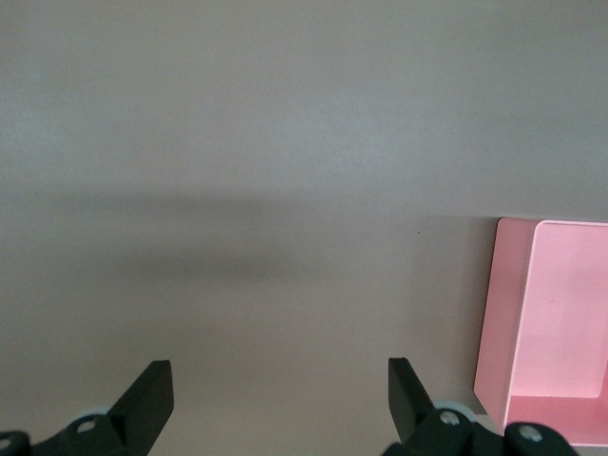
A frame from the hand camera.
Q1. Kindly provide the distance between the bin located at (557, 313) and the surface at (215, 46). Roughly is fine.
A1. ~665 mm

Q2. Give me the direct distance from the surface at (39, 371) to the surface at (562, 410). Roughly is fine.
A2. ~826 mm

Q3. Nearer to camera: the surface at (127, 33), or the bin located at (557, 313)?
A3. The surface at (127, 33)

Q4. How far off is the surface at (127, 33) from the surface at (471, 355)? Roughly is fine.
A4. ~704 mm

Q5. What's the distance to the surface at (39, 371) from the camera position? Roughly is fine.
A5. ~565 mm

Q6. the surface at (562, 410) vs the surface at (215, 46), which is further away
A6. The surface at (562, 410)

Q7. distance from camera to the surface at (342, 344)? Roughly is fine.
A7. ~582 mm

